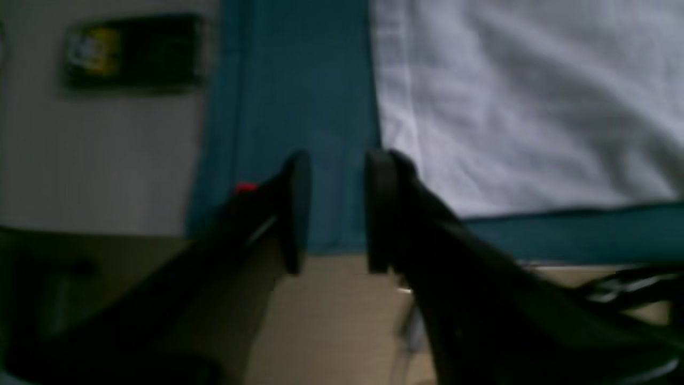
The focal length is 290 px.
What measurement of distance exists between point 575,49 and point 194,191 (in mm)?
330

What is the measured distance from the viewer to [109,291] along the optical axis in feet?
0.870

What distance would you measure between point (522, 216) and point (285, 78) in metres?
0.225

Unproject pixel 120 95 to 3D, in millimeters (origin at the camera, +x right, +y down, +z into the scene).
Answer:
(-223, -98, 282)

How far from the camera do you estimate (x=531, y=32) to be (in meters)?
0.224

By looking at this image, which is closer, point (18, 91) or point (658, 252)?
point (658, 252)

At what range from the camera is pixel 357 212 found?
0.238m

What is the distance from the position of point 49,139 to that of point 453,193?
15.59 inches

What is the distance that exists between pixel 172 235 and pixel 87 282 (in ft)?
0.326

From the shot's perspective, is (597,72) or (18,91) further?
(18,91)

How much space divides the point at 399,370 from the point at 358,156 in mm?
171

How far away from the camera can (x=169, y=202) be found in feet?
0.864

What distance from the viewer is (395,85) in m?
0.239

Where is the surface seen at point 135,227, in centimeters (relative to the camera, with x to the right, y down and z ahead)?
(-19.5, 2.9, 26.6)

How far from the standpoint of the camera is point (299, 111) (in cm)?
25.1

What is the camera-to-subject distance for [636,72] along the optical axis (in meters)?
0.211

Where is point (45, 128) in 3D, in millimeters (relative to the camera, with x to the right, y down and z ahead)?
(-312, -70, 294)

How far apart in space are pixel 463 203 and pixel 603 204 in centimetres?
9.9

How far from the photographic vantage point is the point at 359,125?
0.795 feet

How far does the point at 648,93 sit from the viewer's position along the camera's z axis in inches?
8.22
